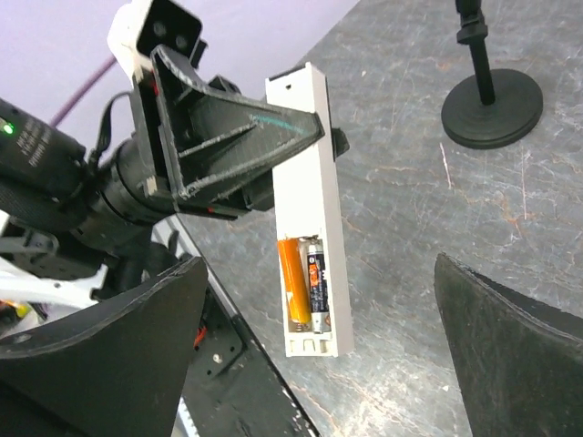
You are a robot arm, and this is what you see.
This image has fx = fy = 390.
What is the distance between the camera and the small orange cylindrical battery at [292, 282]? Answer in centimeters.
19.6 centimeters
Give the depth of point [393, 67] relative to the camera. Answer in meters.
0.587 meters
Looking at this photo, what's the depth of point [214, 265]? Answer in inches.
22.9 inches
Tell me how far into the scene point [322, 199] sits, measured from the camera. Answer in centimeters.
19.6 centimeters
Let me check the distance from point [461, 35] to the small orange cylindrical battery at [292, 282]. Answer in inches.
11.9 inches
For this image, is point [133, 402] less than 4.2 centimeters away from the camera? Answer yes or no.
No
